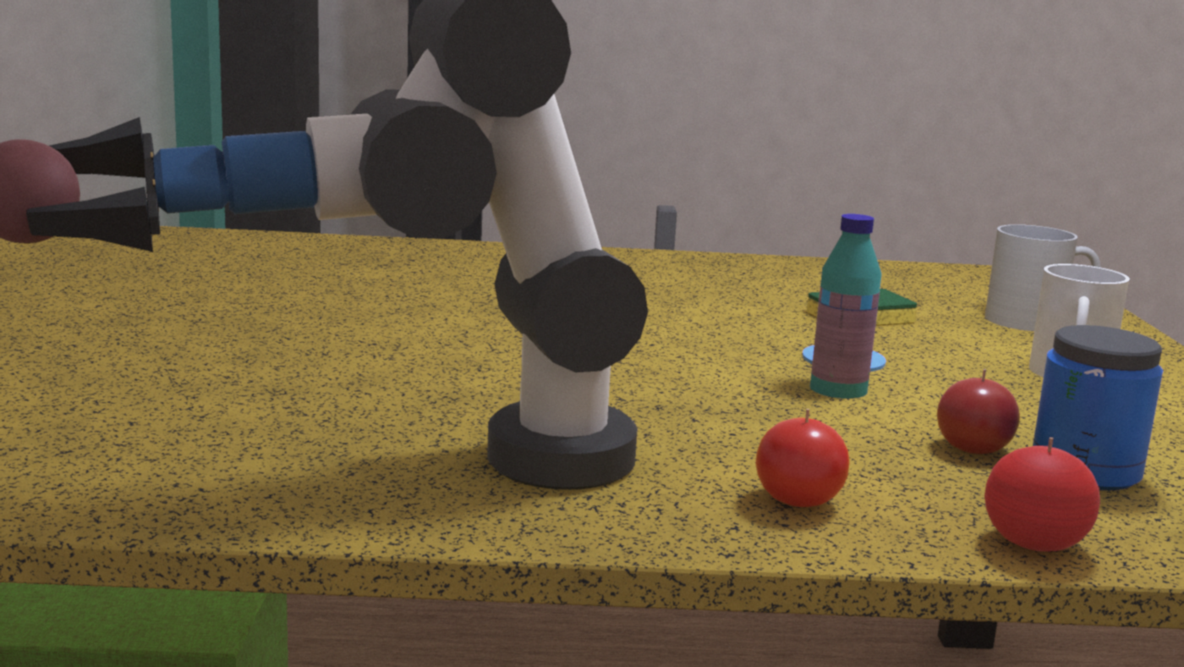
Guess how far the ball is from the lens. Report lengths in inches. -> 31.0 in
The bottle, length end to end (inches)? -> 6.8 in
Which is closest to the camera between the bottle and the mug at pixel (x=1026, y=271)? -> the bottle
